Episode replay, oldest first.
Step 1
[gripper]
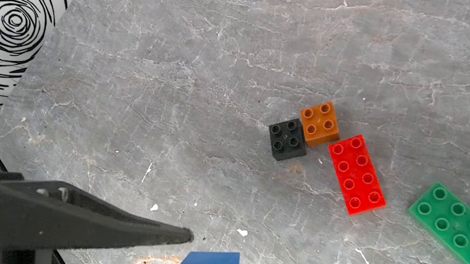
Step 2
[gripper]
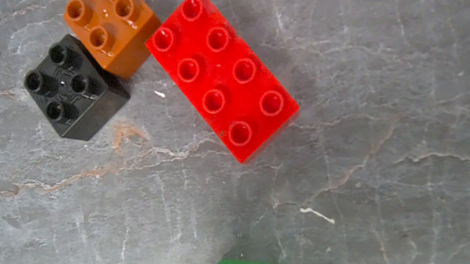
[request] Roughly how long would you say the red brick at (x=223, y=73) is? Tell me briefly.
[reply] About 6 cm.
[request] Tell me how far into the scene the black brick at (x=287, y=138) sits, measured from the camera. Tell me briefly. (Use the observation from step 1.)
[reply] 31 cm, roughly.
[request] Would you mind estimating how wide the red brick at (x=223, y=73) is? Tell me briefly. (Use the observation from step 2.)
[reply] Around 3 cm across.
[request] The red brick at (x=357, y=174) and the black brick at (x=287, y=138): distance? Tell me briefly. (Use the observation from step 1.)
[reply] 7 cm
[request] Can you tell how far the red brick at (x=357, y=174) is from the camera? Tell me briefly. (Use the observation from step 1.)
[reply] Roughly 28 cm.
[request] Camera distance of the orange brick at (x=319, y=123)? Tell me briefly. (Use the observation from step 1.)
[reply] Maybe 30 cm.
